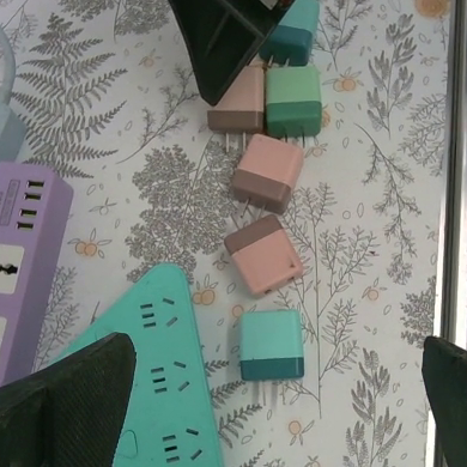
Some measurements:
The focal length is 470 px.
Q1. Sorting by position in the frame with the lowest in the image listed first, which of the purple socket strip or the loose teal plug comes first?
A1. the loose teal plug

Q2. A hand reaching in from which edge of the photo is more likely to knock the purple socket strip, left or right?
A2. left

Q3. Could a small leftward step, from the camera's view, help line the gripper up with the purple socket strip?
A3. yes

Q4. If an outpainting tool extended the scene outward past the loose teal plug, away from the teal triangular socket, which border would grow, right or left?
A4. right

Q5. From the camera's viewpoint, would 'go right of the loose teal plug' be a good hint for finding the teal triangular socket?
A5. no

